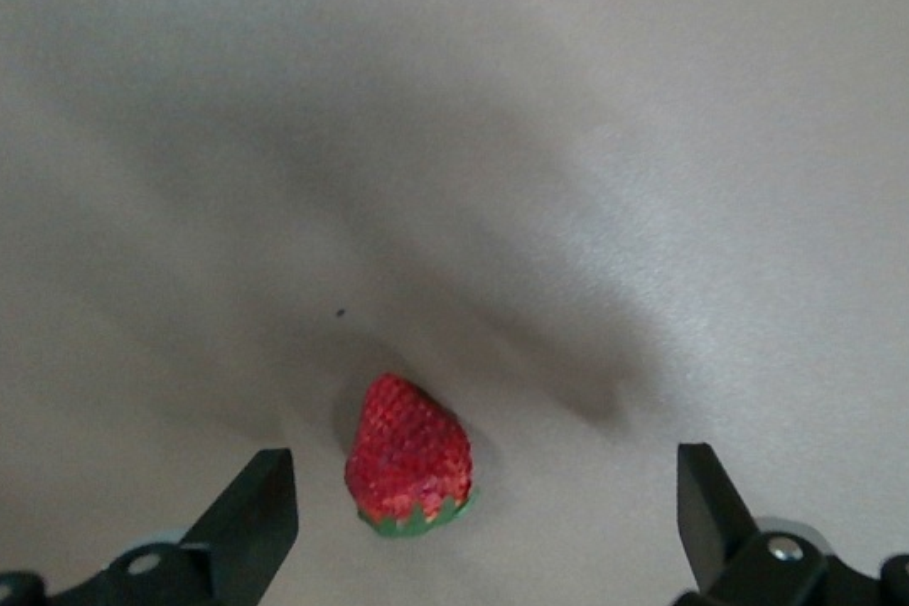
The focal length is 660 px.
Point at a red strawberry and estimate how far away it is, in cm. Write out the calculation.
Location: (410, 461)
Endpoints: (393, 536), (431, 399)
Span in pixels = sqrt((431 - 393)^2 + (536 - 399)^2) = 142 px
True span ≈ 3.3 cm
Distance from the camera = focal length * true span / span in pixels = 660 * 3.3 / 142 = 15.3 cm
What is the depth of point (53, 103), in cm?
16.1
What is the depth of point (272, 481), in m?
0.140
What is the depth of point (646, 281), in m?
0.173
